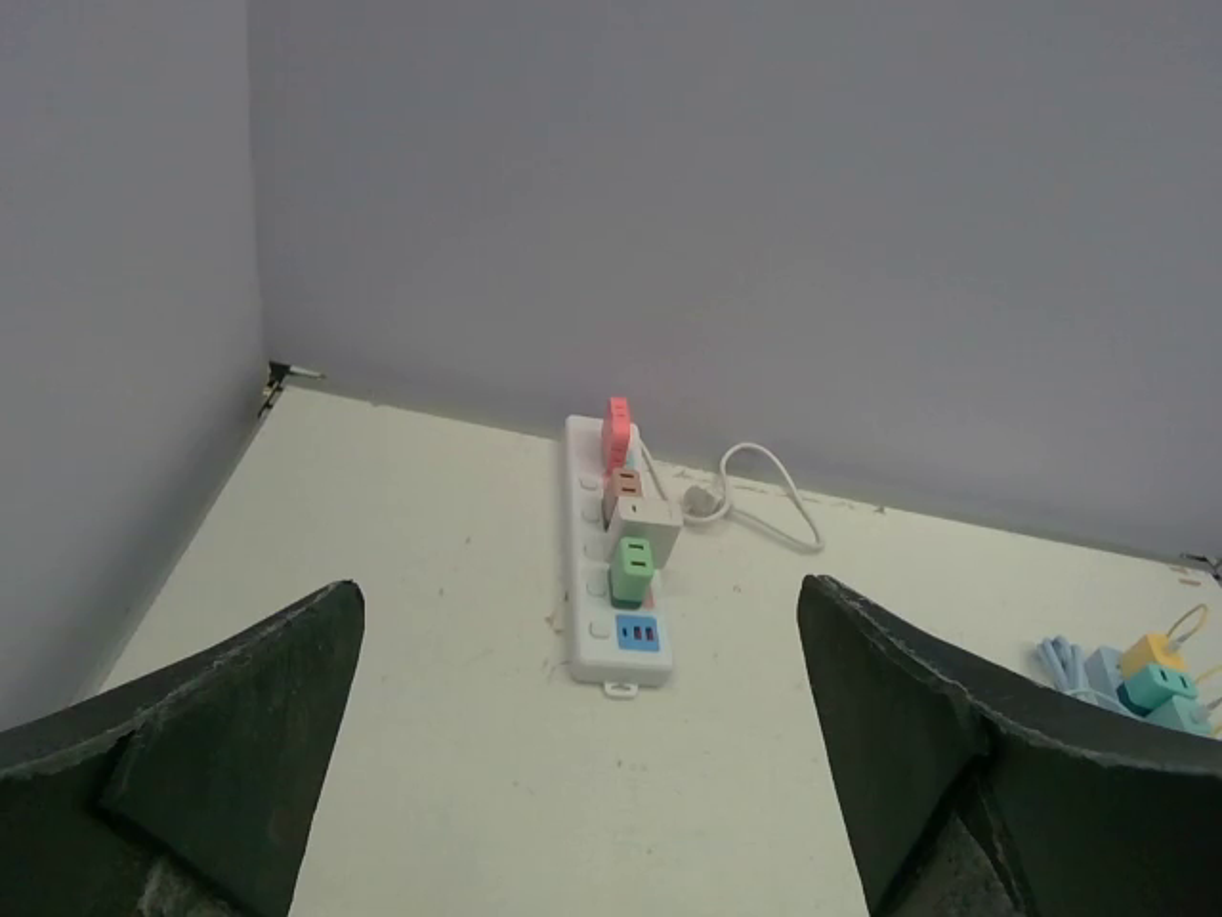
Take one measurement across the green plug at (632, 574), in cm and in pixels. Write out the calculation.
Real span ≈ 5.7 cm
Opposite edges: (632, 537), (632, 606)
Span in the image = 606 − 537 = 69 px
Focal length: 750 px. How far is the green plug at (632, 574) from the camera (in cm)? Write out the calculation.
Depth = focal length × real span / span in the image = 750 × 5.7 / 69 = 62.0 cm
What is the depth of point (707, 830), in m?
0.52
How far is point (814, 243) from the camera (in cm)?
68.4
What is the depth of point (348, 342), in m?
0.77
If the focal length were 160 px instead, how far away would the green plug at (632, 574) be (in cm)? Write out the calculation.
Depth = focal length × real span / span in the image = 160 × 5.7 / 69 = 13.2 cm
